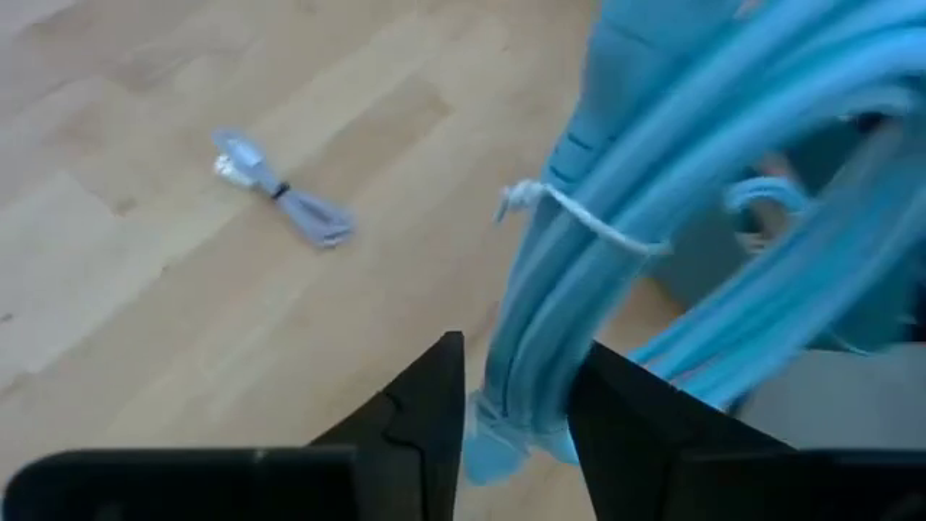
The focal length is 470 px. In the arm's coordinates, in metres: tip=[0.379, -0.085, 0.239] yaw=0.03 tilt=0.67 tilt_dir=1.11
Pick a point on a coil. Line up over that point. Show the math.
Coil: pixel (520, 355)
Going straight down, the gripper lands at: (510, 347)
Gap right in the picture ≈ -0.006 m, ignoring height (the point only appears right of the landing spot because of the viewpoint)
Gap up in the picture ≈ -0.003 m
Picture right, in the arm's axes = (cos(yaw), sin(yaw)) = (cos(0.03), sin(0.03)) = (1.000, 0.030)
Picture up, in the arm's axes = (-sin(yaw), cos(yaw)) = (-0.030, 1.000)
Move = gap right × picture right + gap up × picture up = -0.006 × (1.000, 0.030) + (-0.003) × (-0.030, 1.000) = (-0.006, -0.003) m
Goal = tip + move = (0.379, -0.085) + (-0.006, -0.003) = (0.373, -0.088) m
Distance to move = √((-0.006)² + (-0.003)²) = 0.007 m
Lined up to begin with (within 0.02 m)? 0.007 < 0.02, so yes
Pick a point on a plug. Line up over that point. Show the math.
Plug: pixel (278, 194)
Going straight down, the gripper lands at: (510, 347)
Gap right in the picture ≈ -0.067 m
Gap up in the picture ≈ 0.123 m
Picture right, in the arm's axes = (cos(yaw), sin(yaw)) = (cos(0.03), sin(0.03)) = (1.000, 0.030)
Picture up, in the arm's axes = (-sin(yaw), cos(yaw)) = (-0.030, 1.000)
Move = gap right × picture right + gap up × picture up = -0.067 × (1.000, 0.030) + 0.123 × (-0.030, 1.000) = (-0.071, 0.121) m
Goal = tip + move = (0.379, -0.085) + (-0.071, 0.121) = (0.308, 0.036) m
Distance to move = √((-0.071)² + 0.121²) = 0.140 m
Lined up to begin with (within 0.02 m)? 0.140 ≥ 0.02, so no
